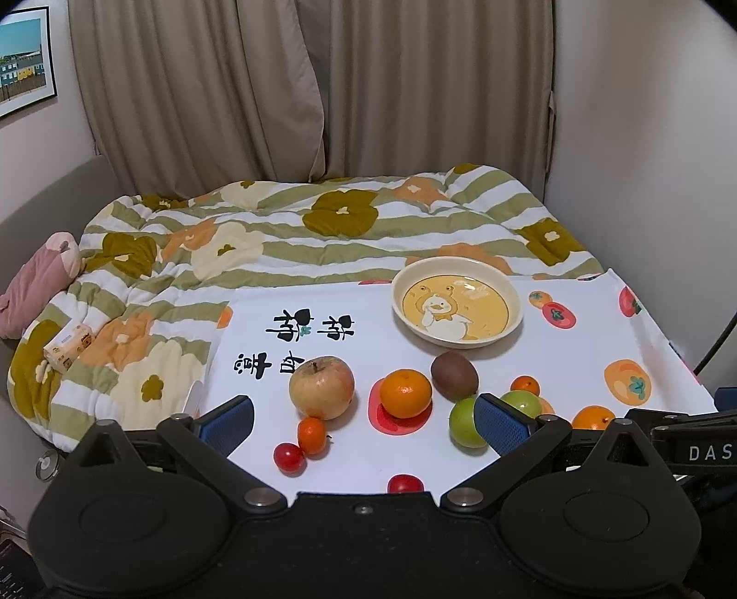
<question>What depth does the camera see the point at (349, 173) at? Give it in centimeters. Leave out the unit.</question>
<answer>143.7</answer>
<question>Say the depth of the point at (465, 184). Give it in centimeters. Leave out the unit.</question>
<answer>122.2</answer>
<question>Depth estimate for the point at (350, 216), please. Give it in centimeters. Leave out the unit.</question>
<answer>108.5</answer>
